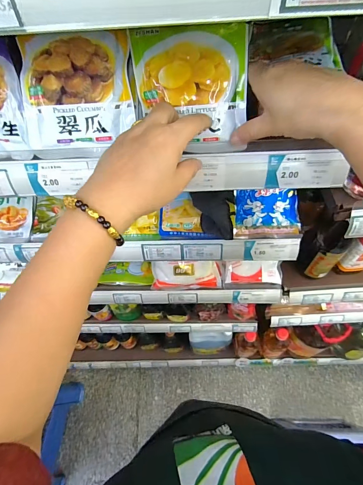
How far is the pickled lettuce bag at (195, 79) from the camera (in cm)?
28.5
